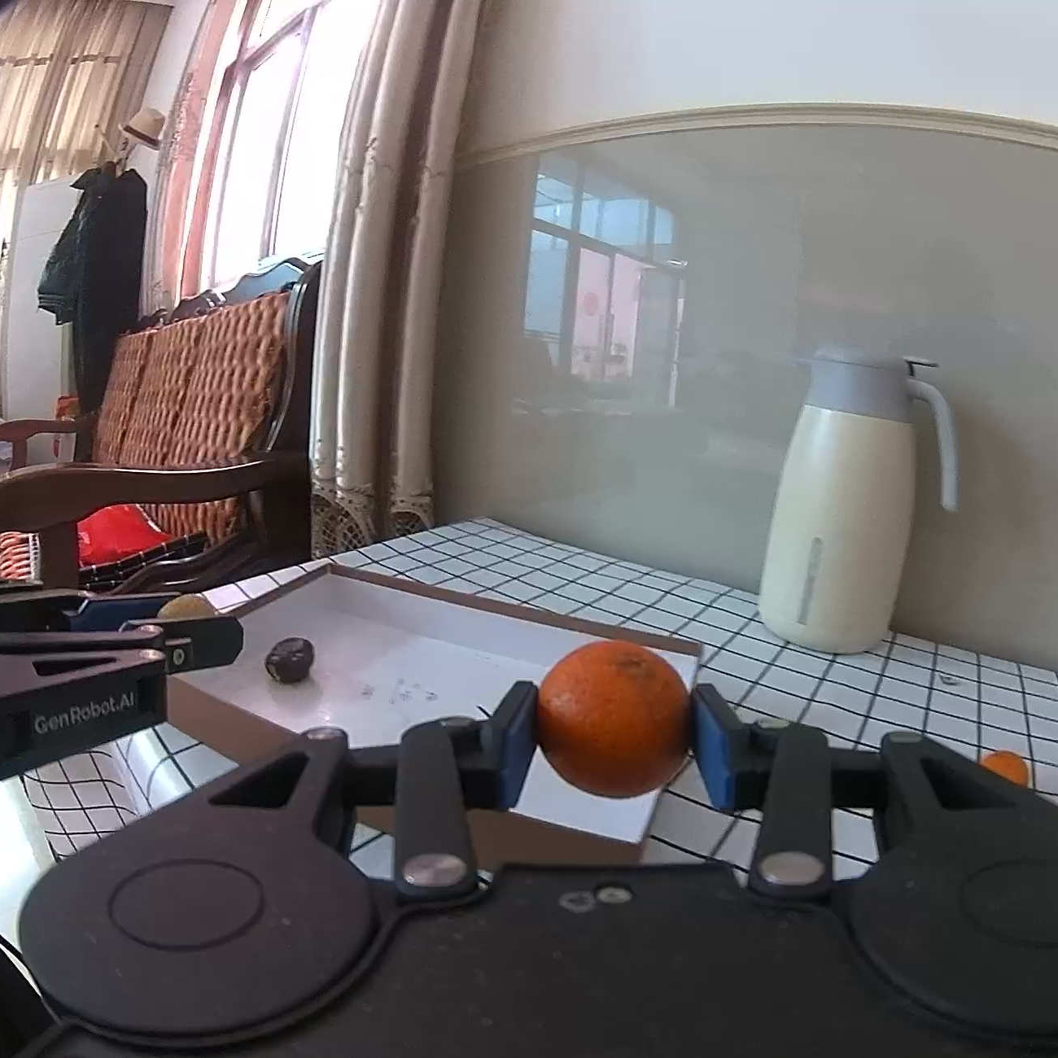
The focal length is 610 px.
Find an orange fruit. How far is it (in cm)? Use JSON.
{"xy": [614, 718], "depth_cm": 12.5}
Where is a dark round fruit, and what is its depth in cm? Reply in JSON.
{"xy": [288, 662], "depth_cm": 38.3}
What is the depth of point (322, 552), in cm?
86.4
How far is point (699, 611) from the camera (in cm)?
61.2
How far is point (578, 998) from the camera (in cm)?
4.1
